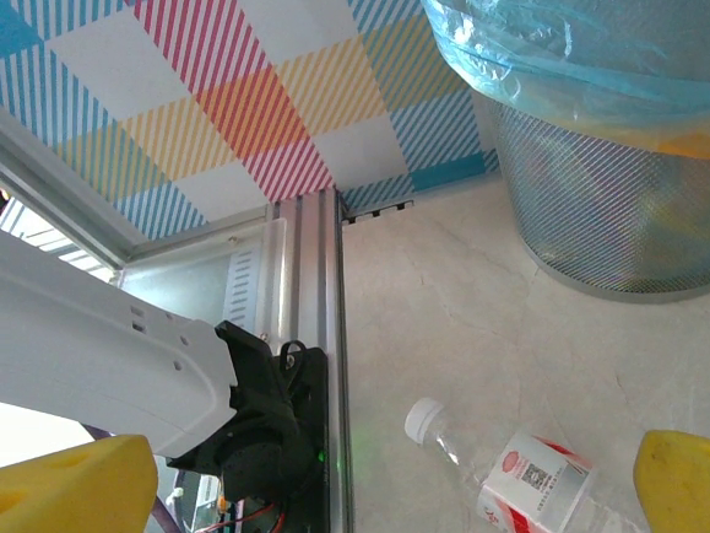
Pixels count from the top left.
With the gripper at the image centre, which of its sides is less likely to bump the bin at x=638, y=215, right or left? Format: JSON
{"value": "left"}
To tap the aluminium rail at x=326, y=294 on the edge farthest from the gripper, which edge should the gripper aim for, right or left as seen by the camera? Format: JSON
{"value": "left"}
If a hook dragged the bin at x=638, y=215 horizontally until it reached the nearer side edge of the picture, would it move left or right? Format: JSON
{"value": "right"}
